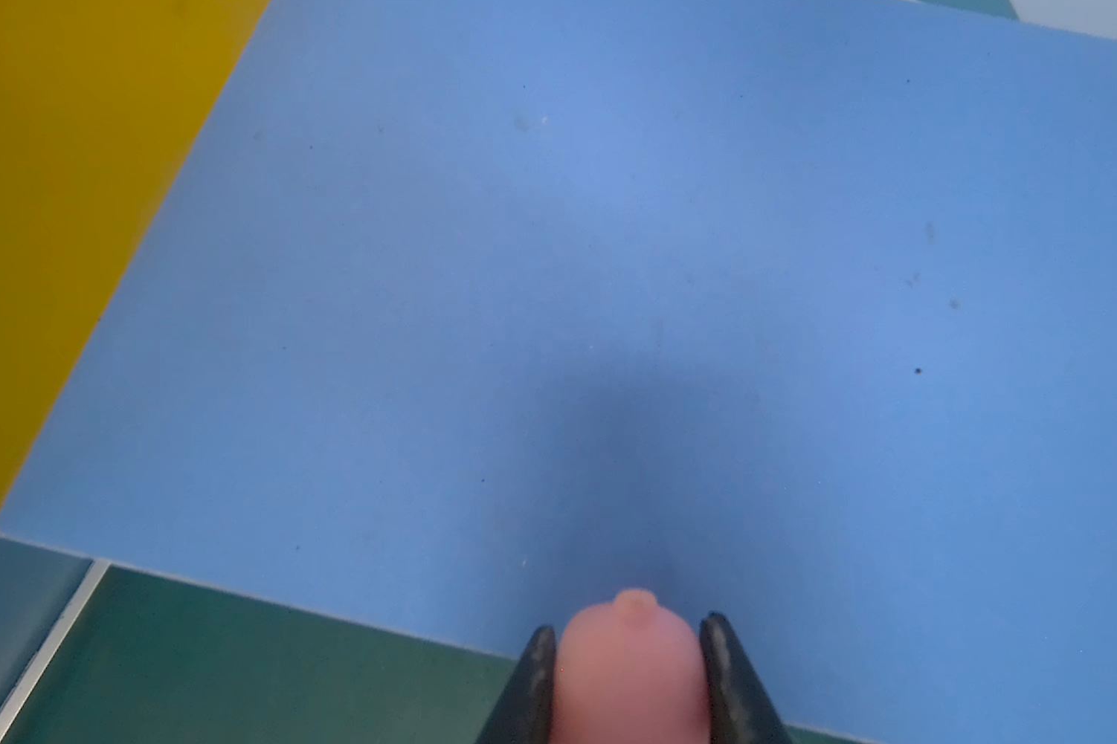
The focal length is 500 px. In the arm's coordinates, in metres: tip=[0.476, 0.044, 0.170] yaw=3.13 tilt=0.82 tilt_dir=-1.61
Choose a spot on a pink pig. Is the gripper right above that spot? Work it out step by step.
Pink pig: at (629, 690)
Where the gripper would land: (620, 644)
Error right in the image ~ 0.001 m
Error up in the image ~ -0.003 m
Image right, in the arm's axes = (cos(yaw), sin(yaw)) = (cos(3.13), sin(3.13)) = (-1.000, 0.012)
Image up, in the arm's axes = (-sin(yaw), cos(yaw)) = (-0.012, -1.000)
Move = error right * image right + error up * image up = 0.001 * (-1.000, 0.012) + (-0.003) * (-0.012, -1.000) = (-0.001, 0.003) m
Target = tip + move = (0.476, 0.044) + (-0.001, 0.003) = (0.475, 0.047) m
Distance to move = sqrt((-0.001)**2 + 0.003**2) = 0.003 m
Lined up (within 0.02 m)? 0.003 < 0.02, so yes
